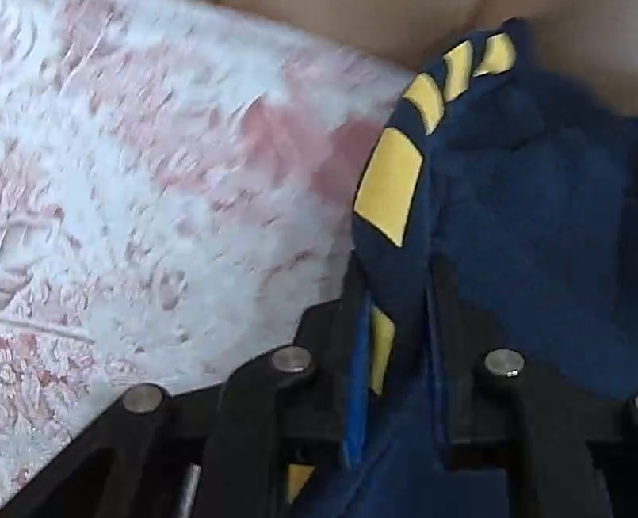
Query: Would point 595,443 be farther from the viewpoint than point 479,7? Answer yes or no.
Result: no
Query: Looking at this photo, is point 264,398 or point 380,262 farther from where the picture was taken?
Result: point 380,262
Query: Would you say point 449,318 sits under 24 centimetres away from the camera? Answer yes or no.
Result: yes
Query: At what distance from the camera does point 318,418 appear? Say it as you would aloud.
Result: eight centimetres
